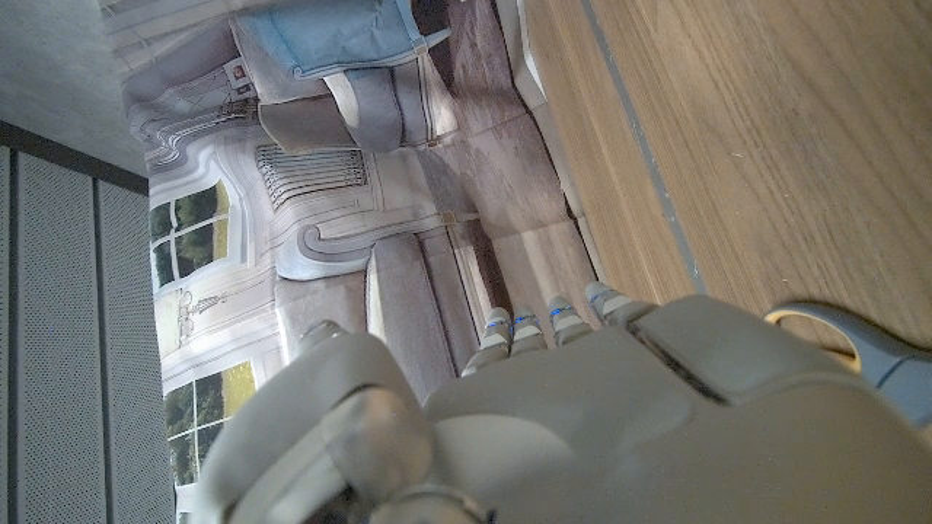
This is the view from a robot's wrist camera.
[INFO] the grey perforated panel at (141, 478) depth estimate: 1030 millimetres
